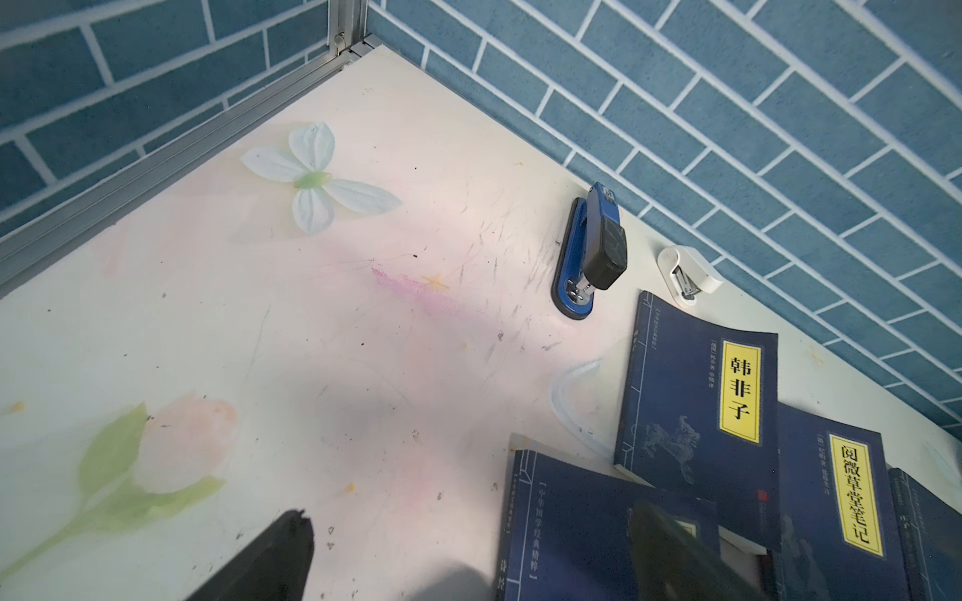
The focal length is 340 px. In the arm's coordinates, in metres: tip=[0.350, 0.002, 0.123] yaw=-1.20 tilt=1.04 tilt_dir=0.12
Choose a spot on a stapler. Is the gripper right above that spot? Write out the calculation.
Stapler: at (592, 259)
Going straight down, the gripper lands at: (391, 521)
Error right in the picture ≈ 0.132 m
Error up in the picture ≈ 0.171 m
Picture right, in the arm's axes = (cos(yaw), sin(yaw)) = (cos(-1.20), sin(-1.20)) = (0.362, -0.932)
Picture up, in the arm's axes = (-sin(yaw), cos(yaw)) = (0.932, 0.362)
Move = error right × picture right + error up × picture up = 0.132 × (0.362, -0.932) + 0.171 × (0.932, 0.362) = (0.207, -0.061) m
Target = tip + move = (0.350, 0.002) + (0.207, -0.061) = (0.557, -0.059) m
Length of the move = √(0.207² + (-0.061)²) = 0.216 m
Lined up (within 0.02 m)? 0.216 ≥ 0.02, so no
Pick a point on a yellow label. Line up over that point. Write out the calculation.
Yellow label: at (850, 454)
Going straight down, the gripper lands at: (391, 521)
Error right in the picture ≈ 0.427 m
Error up in the picture ≈ 0.053 m
Picture right, in the arm's axes = (cos(yaw), sin(yaw)) = (cos(-1.20), sin(-1.20)) = (0.362, -0.932)
Picture up, in the arm's axes = (-sin(yaw), cos(yaw)) = (0.932, 0.362)
Move = error right × picture right + error up × picture up = 0.427 × (0.362, -0.932) + 0.053 × (0.932, 0.362) = (0.204, -0.379) m
Target = tip + move = (0.350, 0.002) + (0.204, -0.379) = (0.554, -0.377) m
Length of the move = √(0.204² + (-0.379)²) = 0.430 m
Already lined up (within 0.02 m)? 0.430 ≥ 0.02, so no
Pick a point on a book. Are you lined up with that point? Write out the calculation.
Book: at (699, 405)
Going straight down, the gripper lands at: (391, 521)
Error right in the picture ≈ 0.253 m
Error up in the picture ≈ 0.081 m
Picture right, in the arm's axes = (cos(yaw), sin(yaw)) = (cos(-1.20), sin(-1.20)) = (0.362, -0.932)
Picture up, in the arm's axes = (-sin(yaw), cos(yaw)) = (0.932, 0.362)
Move = error right × picture right + error up × picture up = 0.253 × (0.362, -0.932) + 0.081 × (0.932, 0.362) = (0.167, -0.206) m
Target = tip + move = (0.350, 0.002) + (0.167, -0.206) = (0.517, -0.204) m
Length of the move = √(0.167² + (-0.206)²) = 0.265 m
Lined up (within 0.02 m)? 0.265 ≥ 0.02, so no
